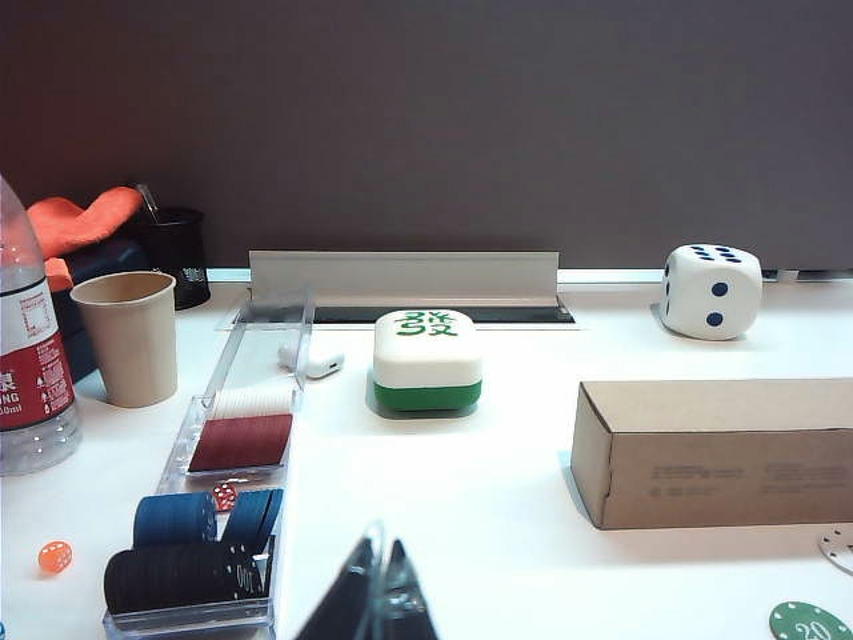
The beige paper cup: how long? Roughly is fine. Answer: about 4 inches
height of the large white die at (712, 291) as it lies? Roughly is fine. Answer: about 3 inches
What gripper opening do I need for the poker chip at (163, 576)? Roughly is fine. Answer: about 1 inch
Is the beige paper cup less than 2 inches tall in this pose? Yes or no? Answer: no
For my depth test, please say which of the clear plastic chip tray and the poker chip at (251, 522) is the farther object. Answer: the clear plastic chip tray
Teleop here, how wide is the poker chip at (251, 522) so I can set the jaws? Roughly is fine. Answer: about 1 inch
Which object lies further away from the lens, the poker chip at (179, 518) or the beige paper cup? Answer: the beige paper cup
